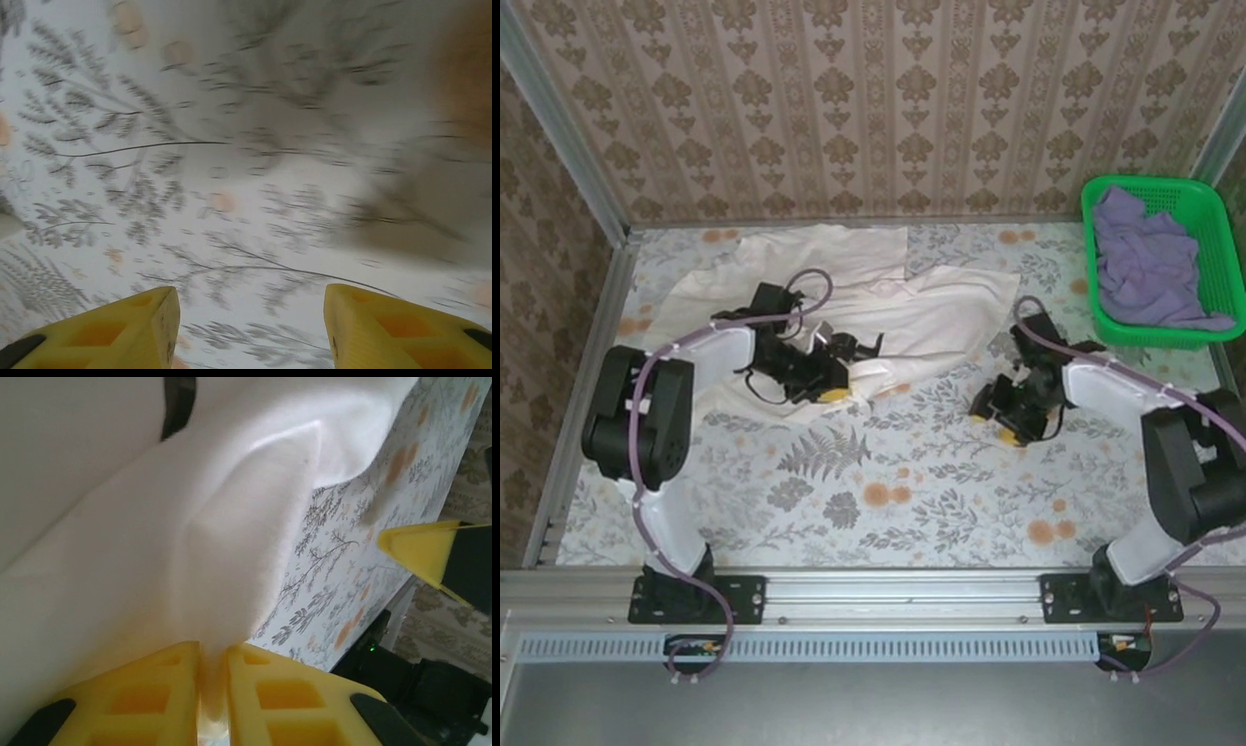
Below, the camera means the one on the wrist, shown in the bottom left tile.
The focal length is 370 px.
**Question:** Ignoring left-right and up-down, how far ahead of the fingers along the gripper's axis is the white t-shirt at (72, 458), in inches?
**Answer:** About 1.1 in

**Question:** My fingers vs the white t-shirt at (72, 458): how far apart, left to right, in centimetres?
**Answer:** Left by 3.8 cm

